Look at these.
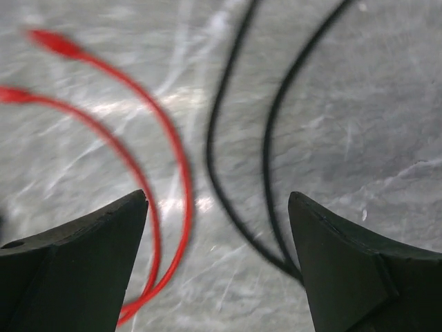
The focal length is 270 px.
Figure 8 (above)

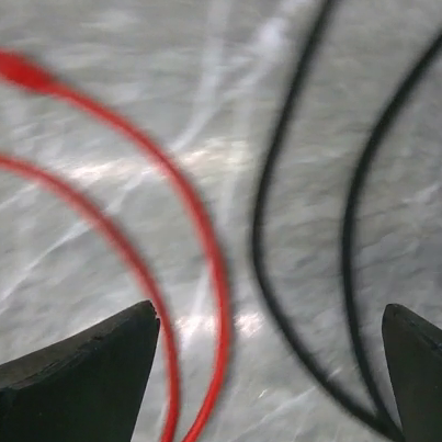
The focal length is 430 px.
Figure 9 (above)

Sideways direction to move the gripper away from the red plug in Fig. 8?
Right
